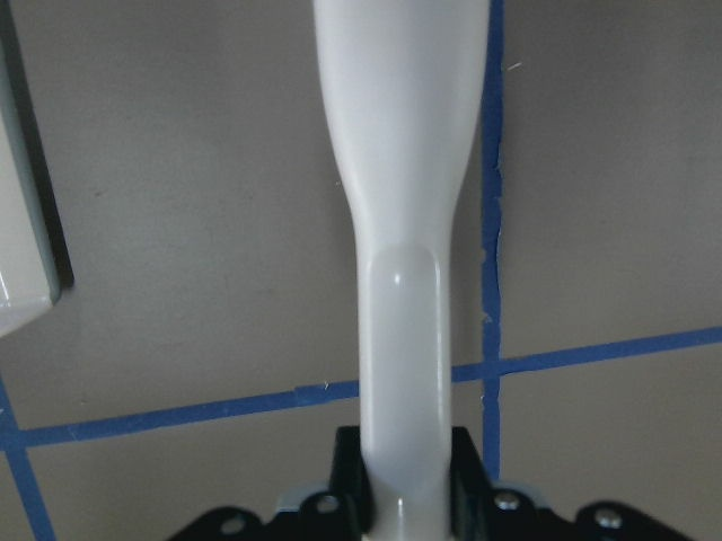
### In this image, which is closer: the point at column 461, row 488 or the point at column 489, row 37?
The point at column 461, row 488.

### the depth at the point at column 349, row 365?
26.6cm.

### I'm checking: the point at column 624, row 335 further than 12cm from the camera?
Yes.

### Which is the far one, the point at column 211, row 195 or the point at column 363, row 320?
The point at column 211, row 195.

